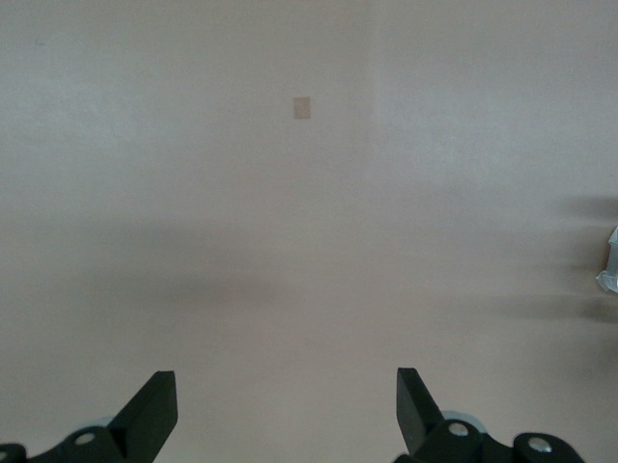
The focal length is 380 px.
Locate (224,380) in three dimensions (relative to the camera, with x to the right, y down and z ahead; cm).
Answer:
(-14.0, 23.2, 59.7)

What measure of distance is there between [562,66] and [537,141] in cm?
10.6

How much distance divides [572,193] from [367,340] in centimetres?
37.7

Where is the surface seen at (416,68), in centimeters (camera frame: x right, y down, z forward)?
(14.7, -23.5, 52.3)

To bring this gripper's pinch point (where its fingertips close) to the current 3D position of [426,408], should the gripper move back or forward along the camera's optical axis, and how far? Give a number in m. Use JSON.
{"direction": "back", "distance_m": 0.047}

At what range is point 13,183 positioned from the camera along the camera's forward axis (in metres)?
0.549

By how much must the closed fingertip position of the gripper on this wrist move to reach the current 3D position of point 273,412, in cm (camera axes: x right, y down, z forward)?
(-5.2, 22.5, 44.2)

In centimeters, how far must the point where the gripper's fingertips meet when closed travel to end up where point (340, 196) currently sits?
40.8

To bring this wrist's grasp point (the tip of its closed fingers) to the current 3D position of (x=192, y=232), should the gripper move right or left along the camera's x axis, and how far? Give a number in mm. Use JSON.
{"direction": "left", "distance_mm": 168}

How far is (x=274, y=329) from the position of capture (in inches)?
22.97

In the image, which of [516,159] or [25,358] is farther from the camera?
[25,358]

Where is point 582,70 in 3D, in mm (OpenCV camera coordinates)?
(381, -232, 522)

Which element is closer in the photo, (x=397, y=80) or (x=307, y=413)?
(x=397, y=80)

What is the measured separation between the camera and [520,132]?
53.6 centimetres

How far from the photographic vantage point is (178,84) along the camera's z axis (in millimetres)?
527

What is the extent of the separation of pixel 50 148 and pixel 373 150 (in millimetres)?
470

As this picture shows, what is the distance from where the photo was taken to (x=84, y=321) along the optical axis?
582 mm

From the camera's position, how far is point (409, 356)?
0.590 meters

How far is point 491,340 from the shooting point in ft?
1.921

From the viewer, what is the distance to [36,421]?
0.609 meters

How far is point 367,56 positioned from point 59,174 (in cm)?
47.8

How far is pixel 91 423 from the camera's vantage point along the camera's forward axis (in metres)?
0.609

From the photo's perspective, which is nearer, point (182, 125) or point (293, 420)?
point (182, 125)

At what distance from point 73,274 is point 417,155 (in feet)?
1.799

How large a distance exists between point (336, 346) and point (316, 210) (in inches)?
8.53
